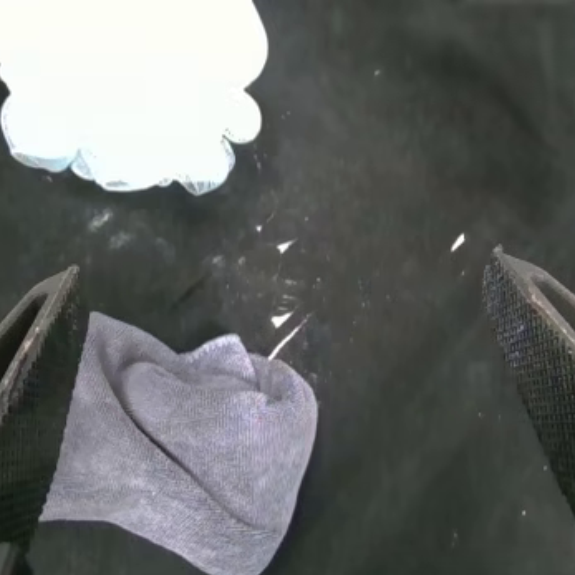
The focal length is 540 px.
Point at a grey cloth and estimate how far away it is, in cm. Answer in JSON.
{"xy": [186, 439], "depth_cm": 21.8}
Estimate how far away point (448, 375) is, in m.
0.33
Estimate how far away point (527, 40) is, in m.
0.46
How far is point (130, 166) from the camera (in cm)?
26.8
